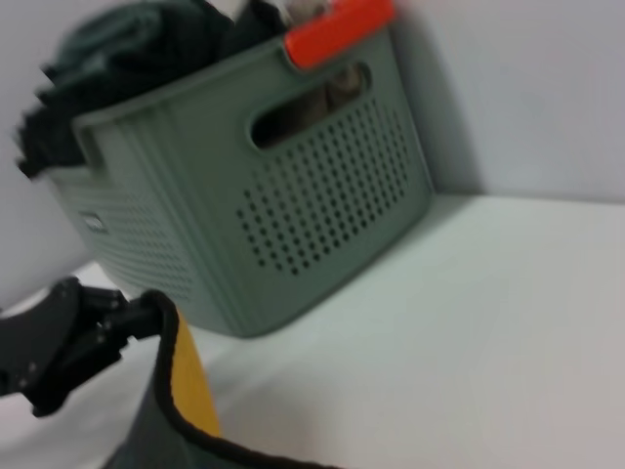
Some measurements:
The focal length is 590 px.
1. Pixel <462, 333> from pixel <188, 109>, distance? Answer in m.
0.216 metres.
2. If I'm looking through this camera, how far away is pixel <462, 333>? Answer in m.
0.355 metres.
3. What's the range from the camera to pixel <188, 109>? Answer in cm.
36.8 centimetres.
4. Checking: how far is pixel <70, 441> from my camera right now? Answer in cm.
40.3 centimetres.
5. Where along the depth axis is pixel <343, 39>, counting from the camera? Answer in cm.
42.1 centimetres.
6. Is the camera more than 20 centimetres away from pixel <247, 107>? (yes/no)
Yes.
